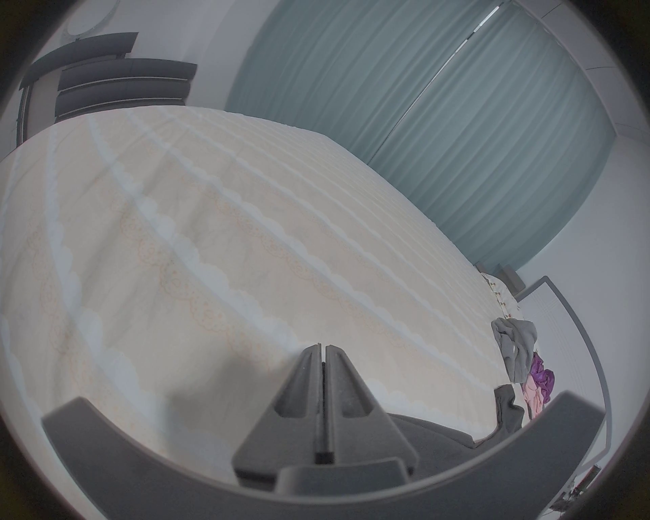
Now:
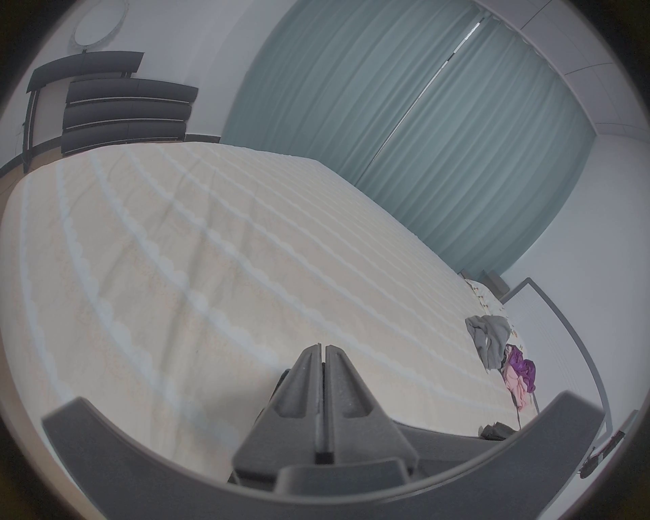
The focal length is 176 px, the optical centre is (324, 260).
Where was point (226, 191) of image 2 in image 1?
[196, 149]
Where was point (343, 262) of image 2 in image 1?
[361, 252]
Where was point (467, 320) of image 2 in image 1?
[493, 324]
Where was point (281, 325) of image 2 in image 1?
[248, 386]
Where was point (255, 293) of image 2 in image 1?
[199, 316]
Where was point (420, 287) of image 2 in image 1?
[450, 284]
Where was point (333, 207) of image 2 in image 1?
[345, 180]
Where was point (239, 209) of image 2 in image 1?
[207, 170]
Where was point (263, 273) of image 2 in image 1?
[221, 273]
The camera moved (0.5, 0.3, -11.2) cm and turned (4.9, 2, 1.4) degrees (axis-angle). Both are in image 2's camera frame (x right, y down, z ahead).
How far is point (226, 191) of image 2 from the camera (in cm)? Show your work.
In image 1: (196, 149)
Lens distortion: too large to triangulate
Estimated depth ≈ 29.6 cm
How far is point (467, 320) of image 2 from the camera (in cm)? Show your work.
In image 1: (493, 324)
Lens distortion: too large to triangulate
Estimated depth ≈ 51.7 cm
